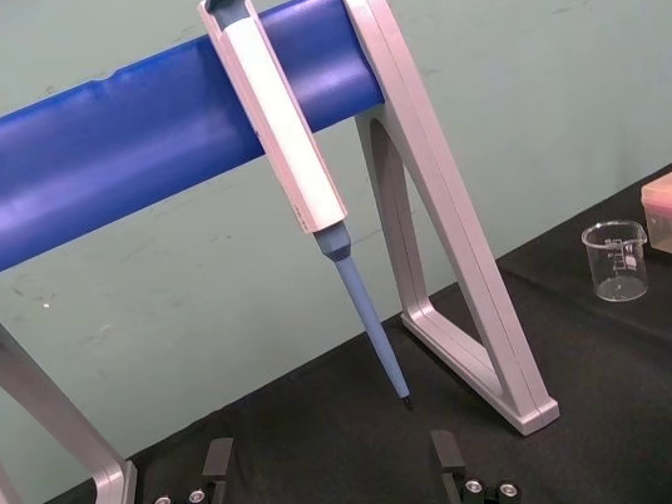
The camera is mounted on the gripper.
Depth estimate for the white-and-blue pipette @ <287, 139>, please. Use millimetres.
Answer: 231mm
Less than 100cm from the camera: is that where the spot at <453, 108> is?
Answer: yes
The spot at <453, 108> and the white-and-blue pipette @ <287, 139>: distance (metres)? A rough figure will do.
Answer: 0.55m
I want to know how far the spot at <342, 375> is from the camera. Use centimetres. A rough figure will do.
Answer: 39cm
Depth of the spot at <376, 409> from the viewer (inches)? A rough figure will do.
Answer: 13in
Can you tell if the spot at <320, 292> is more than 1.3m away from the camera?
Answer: no
